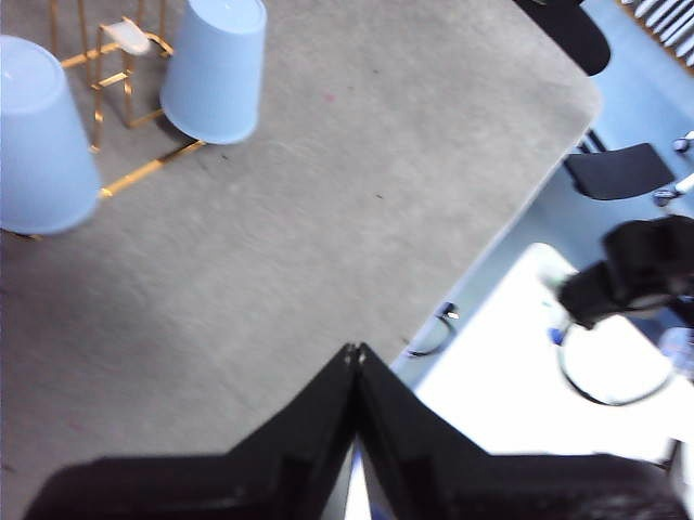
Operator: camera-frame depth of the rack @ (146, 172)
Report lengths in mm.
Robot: 445 mm.
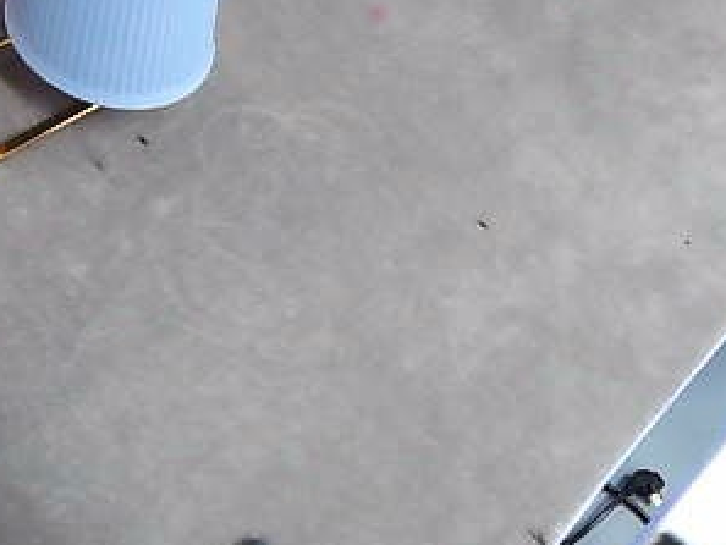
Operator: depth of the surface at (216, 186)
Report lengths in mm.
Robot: 513 mm.
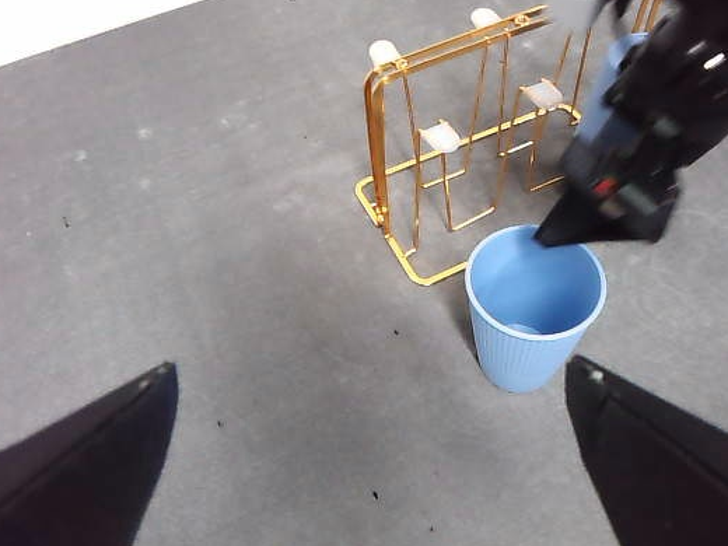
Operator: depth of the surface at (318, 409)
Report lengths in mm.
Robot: 468 mm.
